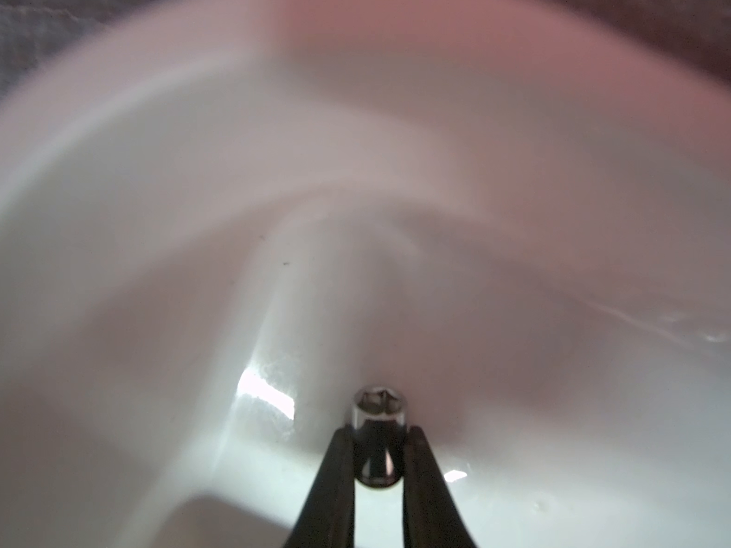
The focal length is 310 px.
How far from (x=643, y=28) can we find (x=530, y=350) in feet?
0.29

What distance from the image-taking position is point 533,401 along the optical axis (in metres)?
0.10

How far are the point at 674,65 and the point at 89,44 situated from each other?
0.514 feet

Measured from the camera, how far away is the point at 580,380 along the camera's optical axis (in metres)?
0.10

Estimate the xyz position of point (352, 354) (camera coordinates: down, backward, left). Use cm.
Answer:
(2.2, -9.4, 0.4)

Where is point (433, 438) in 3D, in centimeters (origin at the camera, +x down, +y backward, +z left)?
(4.8, -9.9, -2.2)

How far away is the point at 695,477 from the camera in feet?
0.32

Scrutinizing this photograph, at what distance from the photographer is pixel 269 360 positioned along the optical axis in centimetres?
9.5

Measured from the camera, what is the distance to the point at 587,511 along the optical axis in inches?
3.97

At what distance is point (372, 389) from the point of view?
95 millimetres

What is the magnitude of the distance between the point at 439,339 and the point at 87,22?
125 mm

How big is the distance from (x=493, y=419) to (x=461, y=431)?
0.035ft

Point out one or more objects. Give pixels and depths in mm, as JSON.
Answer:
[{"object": "socket", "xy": [378, 411], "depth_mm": 89}]

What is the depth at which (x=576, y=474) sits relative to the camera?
99 mm

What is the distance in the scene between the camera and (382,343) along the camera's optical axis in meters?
0.09
